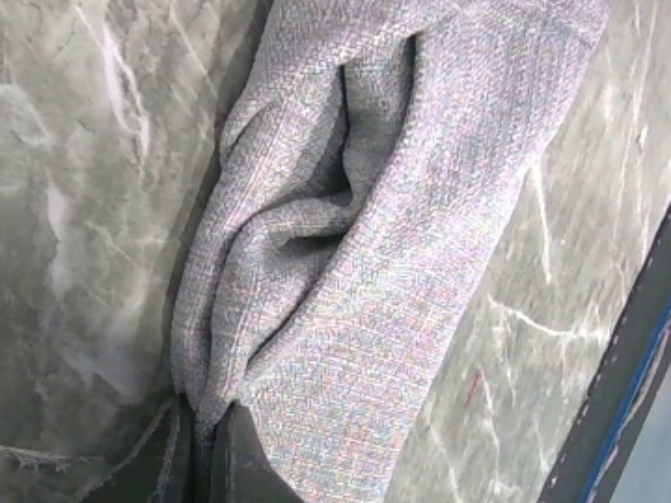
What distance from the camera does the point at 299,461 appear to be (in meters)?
0.160

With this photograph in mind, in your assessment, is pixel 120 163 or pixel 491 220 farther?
pixel 491 220

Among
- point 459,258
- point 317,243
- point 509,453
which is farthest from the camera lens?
point 509,453

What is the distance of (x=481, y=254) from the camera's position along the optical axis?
17.6cm

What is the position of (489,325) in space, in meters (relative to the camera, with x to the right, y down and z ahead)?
(0.052, 0.026, 0.258)

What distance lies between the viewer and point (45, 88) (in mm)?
109

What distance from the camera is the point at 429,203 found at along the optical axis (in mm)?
154

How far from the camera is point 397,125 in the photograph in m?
0.142

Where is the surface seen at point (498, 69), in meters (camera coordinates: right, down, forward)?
(0.033, -0.037, 0.161)

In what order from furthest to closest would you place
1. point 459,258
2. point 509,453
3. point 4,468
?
point 509,453
point 459,258
point 4,468

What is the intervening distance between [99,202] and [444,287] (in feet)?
0.277

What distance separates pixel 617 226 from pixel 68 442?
269 millimetres

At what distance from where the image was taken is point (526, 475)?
1.106ft

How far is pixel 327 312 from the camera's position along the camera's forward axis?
14.4 centimetres

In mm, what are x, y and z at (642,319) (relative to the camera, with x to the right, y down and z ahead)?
(159, 37, 402)

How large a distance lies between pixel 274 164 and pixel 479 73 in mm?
49

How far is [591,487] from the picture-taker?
414mm

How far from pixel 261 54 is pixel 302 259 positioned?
37mm

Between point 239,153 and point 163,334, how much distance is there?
0.038m

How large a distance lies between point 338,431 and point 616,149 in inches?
7.58

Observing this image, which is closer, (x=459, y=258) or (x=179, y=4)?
(x=179, y=4)

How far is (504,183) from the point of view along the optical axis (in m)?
0.166
